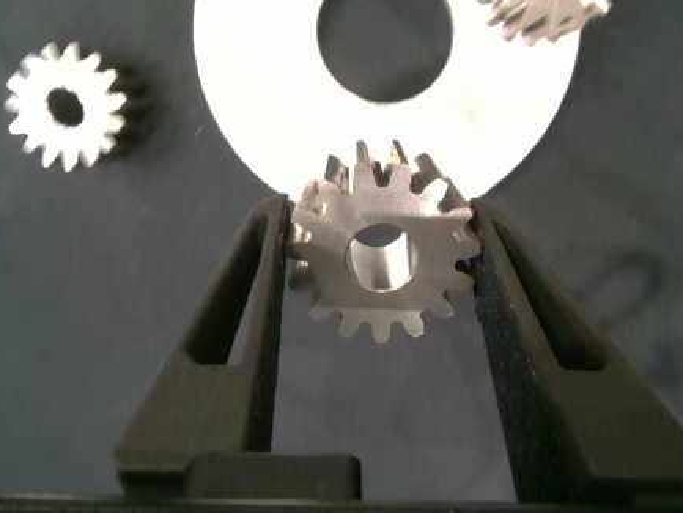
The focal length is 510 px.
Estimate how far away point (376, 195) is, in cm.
10.4
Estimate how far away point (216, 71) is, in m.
0.189
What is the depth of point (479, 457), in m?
0.226
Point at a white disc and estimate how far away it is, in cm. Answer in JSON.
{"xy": [293, 120], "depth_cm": 19.1}
